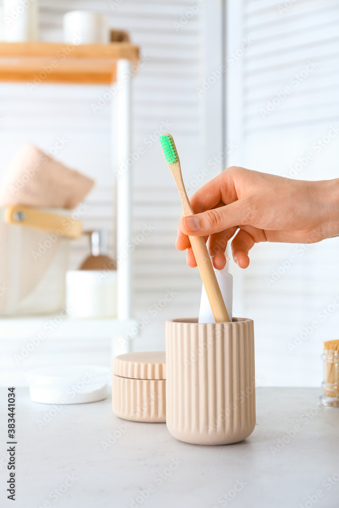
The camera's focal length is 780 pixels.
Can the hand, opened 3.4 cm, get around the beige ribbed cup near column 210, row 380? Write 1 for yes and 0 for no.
0

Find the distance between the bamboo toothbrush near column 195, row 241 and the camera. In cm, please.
66.5 cm.

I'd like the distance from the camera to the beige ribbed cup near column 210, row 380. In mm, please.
640 mm.

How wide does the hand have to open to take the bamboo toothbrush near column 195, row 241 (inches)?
0.5 in.

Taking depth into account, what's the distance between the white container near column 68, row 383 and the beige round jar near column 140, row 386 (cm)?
9.8 cm.

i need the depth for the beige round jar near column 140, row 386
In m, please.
0.712 m.

